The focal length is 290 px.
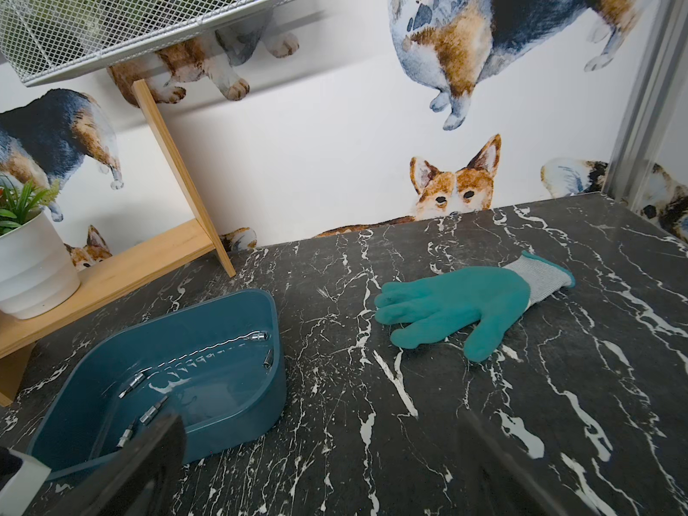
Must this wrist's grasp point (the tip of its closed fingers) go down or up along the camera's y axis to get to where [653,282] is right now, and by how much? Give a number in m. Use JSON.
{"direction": "up", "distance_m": 0.027}

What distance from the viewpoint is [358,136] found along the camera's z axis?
0.503 m

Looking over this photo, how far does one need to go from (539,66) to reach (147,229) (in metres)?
0.770

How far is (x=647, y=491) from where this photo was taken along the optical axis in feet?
0.698

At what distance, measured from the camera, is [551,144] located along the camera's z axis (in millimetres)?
500

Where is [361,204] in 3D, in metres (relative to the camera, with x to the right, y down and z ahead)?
(0.031, -0.096, 0.567)

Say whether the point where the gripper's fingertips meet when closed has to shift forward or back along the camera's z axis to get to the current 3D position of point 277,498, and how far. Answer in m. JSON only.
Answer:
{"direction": "forward", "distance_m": 0.146}

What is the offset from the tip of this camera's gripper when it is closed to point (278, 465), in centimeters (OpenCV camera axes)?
(-5.4, 12.7, 16.6)

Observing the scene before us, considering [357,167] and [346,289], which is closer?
[346,289]

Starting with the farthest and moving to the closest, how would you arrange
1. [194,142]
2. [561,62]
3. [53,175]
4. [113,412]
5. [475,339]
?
[53,175]
[194,142]
[561,62]
[113,412]
[475,339]

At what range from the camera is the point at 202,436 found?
24.2cm

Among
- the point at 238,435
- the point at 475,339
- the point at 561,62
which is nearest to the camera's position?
the point at 238,435

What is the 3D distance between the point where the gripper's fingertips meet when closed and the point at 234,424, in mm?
195

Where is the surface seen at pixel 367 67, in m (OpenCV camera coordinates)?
(0.034, -0.273, 0.451)

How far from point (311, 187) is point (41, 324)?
46.8cm

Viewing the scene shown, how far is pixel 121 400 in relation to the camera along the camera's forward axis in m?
0.344

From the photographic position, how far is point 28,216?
0.394 metres

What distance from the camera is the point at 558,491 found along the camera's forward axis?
66 mm

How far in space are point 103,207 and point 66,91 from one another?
0.689 ft

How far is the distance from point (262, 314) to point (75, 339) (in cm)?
37.9

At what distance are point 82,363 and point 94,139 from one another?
42.1 cm

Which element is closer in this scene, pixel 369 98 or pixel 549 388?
pixel 549 388

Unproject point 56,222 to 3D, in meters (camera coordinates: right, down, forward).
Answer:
(-0.671, -0.078, 0.618)

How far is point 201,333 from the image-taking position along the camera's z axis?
37.4 centimetres

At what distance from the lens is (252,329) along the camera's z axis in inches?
15.10

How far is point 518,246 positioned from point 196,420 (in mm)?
469
